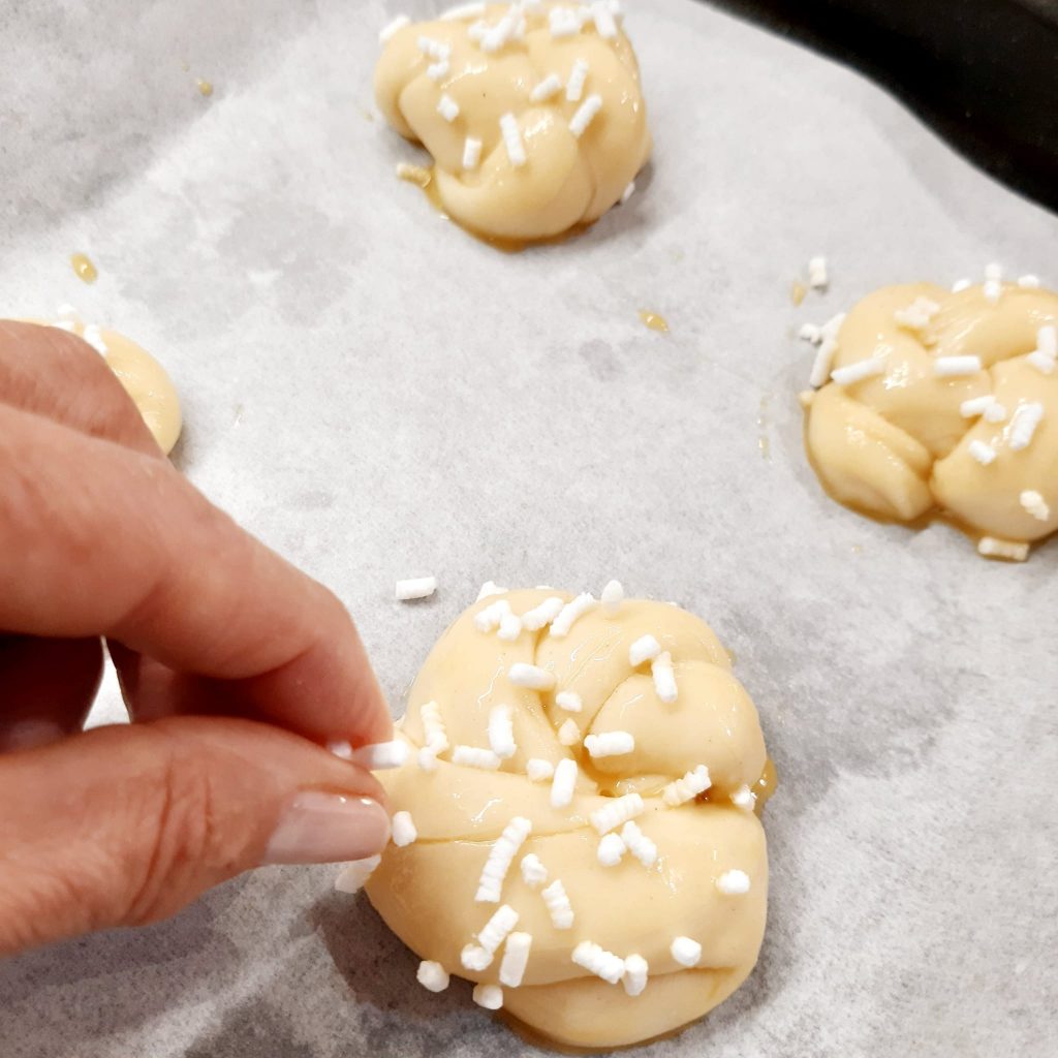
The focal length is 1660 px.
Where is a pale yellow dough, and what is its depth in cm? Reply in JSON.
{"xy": [567, 832], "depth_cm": 20.7}
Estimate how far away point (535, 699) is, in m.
0.218
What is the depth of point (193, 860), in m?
0.163
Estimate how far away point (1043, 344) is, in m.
0.258
